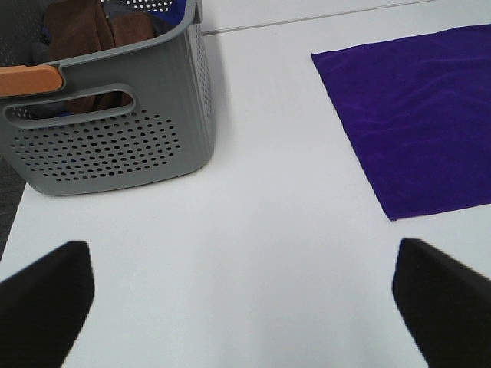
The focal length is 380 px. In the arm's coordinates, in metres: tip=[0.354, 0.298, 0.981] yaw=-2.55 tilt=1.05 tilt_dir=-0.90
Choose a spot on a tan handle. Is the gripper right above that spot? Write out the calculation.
Tan handle: pixel (28, 79)
Going straight down, the gripper lands: below the picture
Gap right in the picture ≈ -0.188 m
Gap up in the picture ≈ 0.206 m
Picture right, in the arm's axes = (cos(yaw), sin(yaw)) = (cos(-2.55), sin(-2.55)) = (-0.830, -0.558)
Picture up, in the arm's axes = (-sin(yaw), cos(yaw)) = (0.558, -0.830)
Move = gap right * picture right + gap up * picture up = -0.188 * (-0.830, -0.558) + 0.206 * (0.558, -0.830) = (0.271, -0.066) m
Target = tip + move = (0.354, 0.298) + (0.271, -0.066) = (0.625, 0.232) m
Distance to move = sqrt(0.271^2 + (-0.066)^2) = 0.279 m
Lined up (within 0.02 m)? 0.279 >= 0.02, so no
